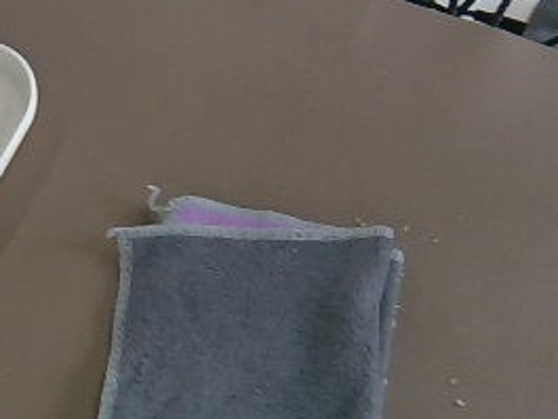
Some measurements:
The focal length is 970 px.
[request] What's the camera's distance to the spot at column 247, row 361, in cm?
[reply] Estimated at 43.1 cm.
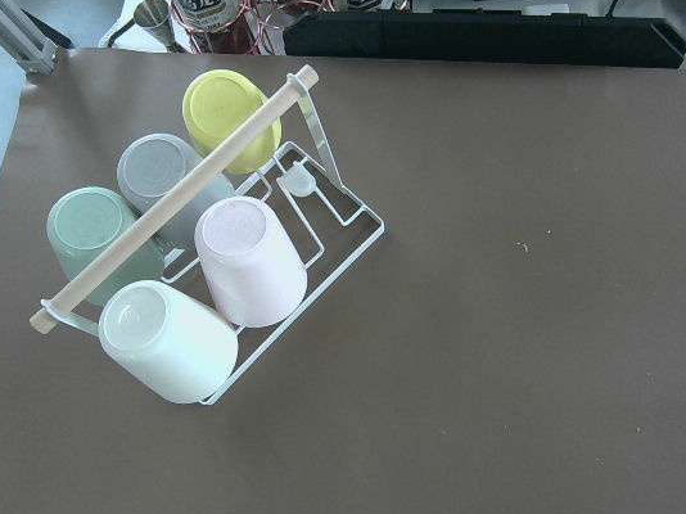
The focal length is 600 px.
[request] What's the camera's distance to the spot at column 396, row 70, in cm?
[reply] Estimated at 60.8 cm.
